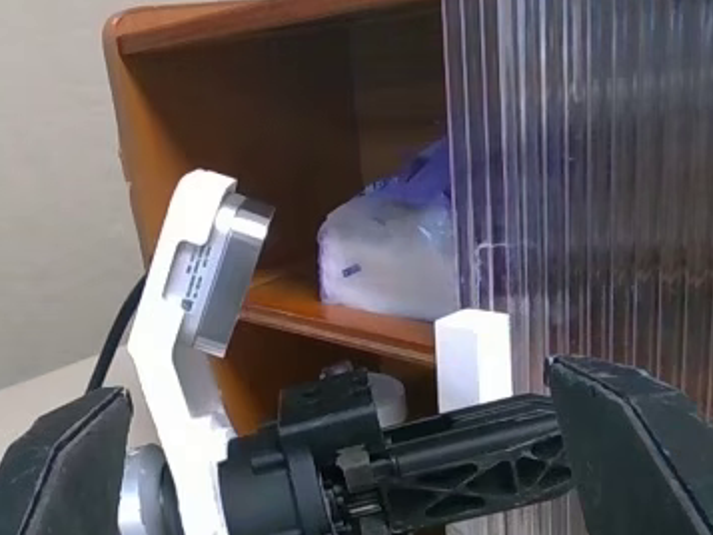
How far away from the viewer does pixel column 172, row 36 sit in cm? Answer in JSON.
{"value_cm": 37.0}
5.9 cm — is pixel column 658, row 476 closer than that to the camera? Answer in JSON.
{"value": false}
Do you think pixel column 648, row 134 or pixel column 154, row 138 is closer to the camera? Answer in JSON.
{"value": "pixel column 648, row 134"}
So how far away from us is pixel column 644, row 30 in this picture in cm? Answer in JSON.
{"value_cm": 22.8}
